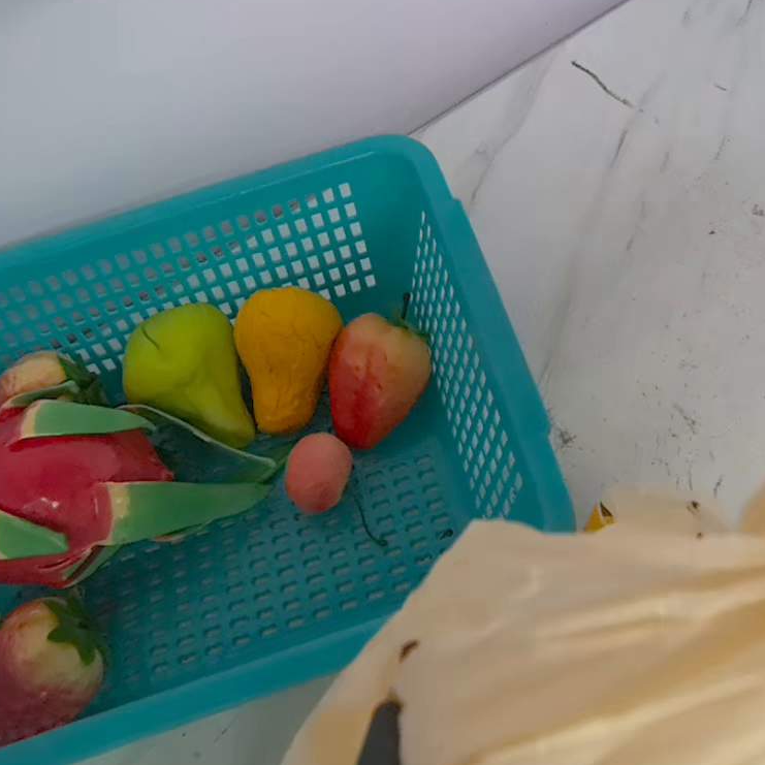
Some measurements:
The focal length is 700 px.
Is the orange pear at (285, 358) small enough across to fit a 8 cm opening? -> yes
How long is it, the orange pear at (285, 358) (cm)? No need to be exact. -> It measures roughly 8 cm.
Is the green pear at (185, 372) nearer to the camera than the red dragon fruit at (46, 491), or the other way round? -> The nearer one is the red dragon fruit.
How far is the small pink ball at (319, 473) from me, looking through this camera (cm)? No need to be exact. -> Somewhere near 38 cm.
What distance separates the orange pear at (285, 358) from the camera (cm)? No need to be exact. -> Looks like 41 cm.
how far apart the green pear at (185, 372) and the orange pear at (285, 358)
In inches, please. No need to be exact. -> That's roughly 2 in.
